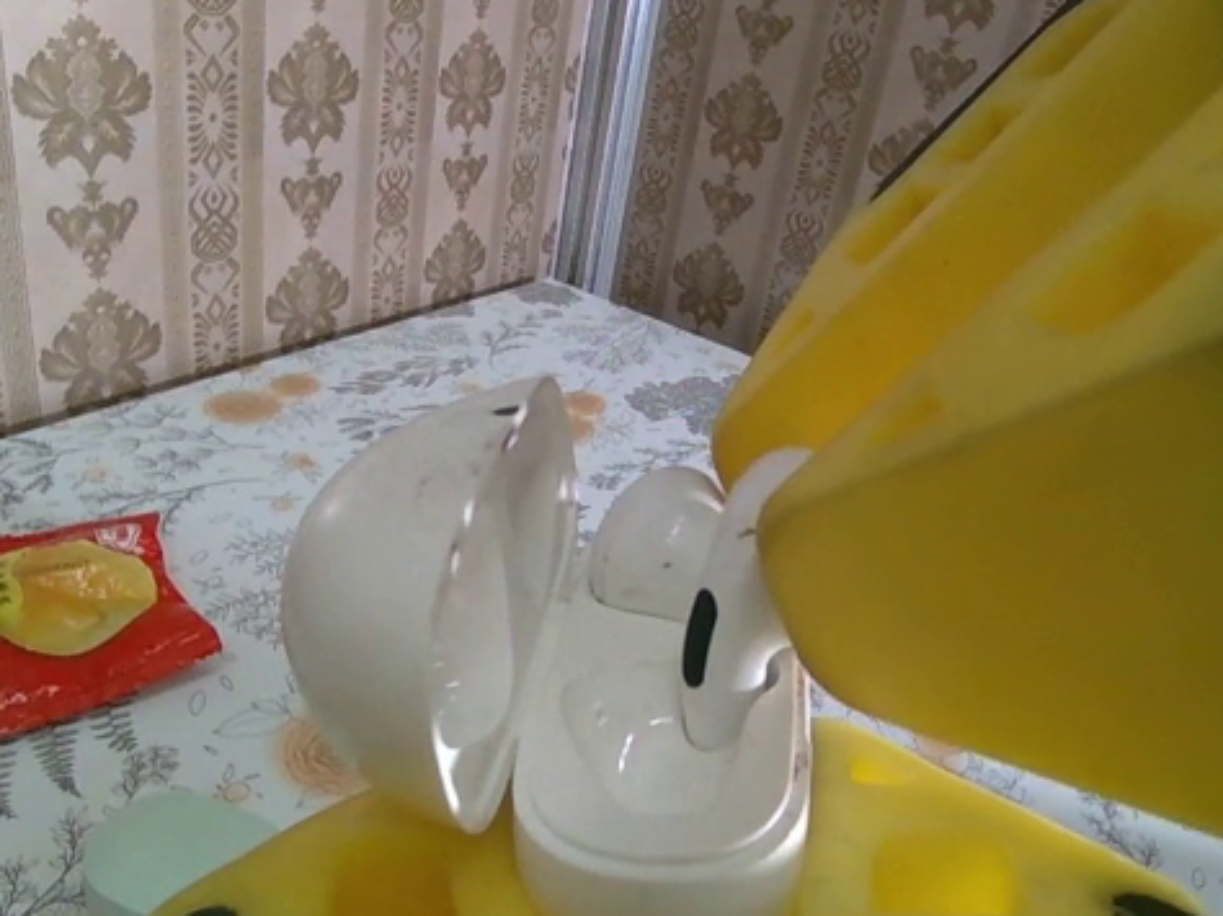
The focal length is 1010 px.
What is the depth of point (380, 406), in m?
0.59
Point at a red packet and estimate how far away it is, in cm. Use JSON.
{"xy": [68, 617], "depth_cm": 36.6}
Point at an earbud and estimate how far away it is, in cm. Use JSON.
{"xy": [734, 630], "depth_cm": 7.2}
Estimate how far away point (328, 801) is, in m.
0.34
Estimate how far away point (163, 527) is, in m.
0.45
